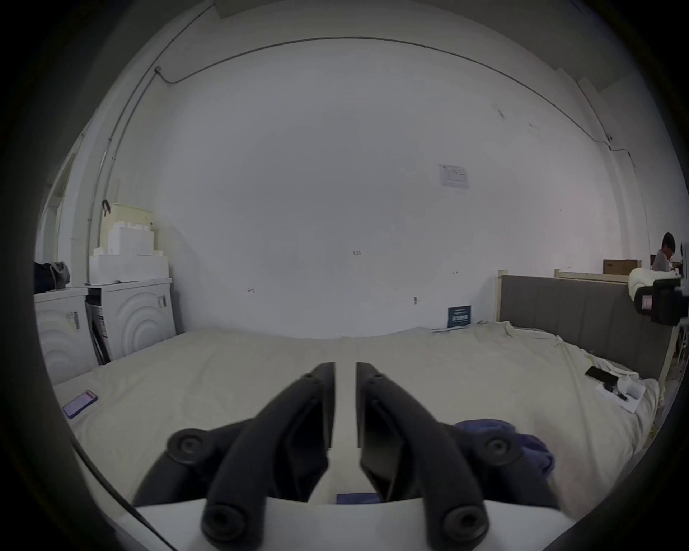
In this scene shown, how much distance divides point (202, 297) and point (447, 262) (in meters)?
1.602

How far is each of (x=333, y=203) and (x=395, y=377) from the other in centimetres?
94.6

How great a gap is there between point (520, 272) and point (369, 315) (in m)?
1.186

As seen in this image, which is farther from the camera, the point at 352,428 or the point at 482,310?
the point at 482,310

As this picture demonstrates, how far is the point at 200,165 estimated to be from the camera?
110.8cm

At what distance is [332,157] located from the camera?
1.114 m

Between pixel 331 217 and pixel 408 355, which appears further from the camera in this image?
pixel 331 217

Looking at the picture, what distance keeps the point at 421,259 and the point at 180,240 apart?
1.639m

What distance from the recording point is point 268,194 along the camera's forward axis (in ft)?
3.687

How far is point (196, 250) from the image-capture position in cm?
114.0

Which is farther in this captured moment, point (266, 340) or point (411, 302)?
point (411, 302)

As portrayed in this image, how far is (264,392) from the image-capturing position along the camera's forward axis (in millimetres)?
522

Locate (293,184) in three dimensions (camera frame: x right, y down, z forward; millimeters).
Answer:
(-311, -555, 1122)

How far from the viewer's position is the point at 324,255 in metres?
1.142

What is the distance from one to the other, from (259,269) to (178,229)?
759 mm

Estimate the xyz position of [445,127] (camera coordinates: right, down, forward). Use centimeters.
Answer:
(73.2, -108.0, 110.2)

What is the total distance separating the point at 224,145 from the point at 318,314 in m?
1.368

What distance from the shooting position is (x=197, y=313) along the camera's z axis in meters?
1.159

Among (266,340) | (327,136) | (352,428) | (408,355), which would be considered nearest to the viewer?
(352,428)

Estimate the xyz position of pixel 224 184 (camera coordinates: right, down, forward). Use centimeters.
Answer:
(-80.4, -61.1, 111.8)

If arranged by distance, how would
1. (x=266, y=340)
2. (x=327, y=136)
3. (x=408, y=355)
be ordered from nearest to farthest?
1. (x=408, y=355)
2. (x=266, y=340)
3. (x=327, y=136)

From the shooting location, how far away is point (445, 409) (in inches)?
16.43

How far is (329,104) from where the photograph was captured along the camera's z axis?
1092 millimetres
